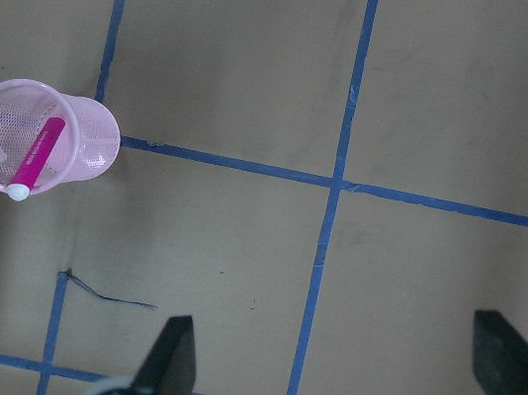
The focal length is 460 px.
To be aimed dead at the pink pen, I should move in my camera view up.
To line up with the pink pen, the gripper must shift left.
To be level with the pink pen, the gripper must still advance 186 millimeters.
